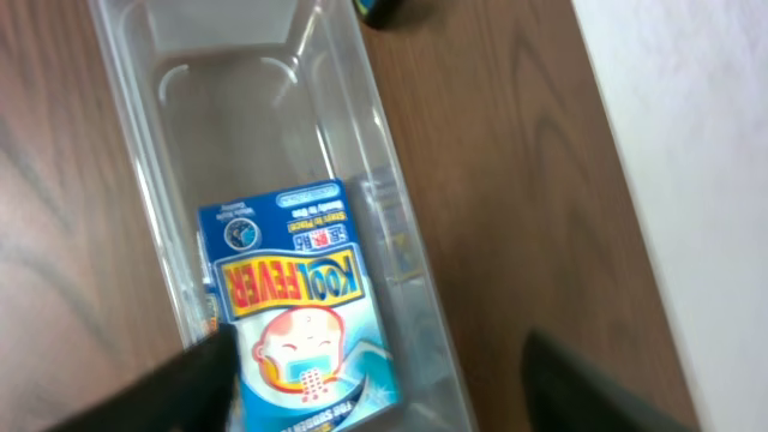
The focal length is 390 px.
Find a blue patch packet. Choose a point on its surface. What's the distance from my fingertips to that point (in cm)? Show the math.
Where the fingertips would meet: pixel (379, 357), depth ~ 9.5 cm
Blue patch packet: pixel (286, 281), depth ~ 26.5 cm
Ahead = object depth - fingertip depth = 26.5 - 9.5 = 17.0 cm
Right of the fingertips ~ -6.4 cm
Down from the fingertips ~ 1.1 cm
Distance = sqrt(ahead**2 + right**2 + down**2) = sqrt(17.0**2 + (-6.4)**2 + 1.1**2) = 18.2 cm
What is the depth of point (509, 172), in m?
0.40
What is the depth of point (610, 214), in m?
0.45
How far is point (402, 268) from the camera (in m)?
0.24
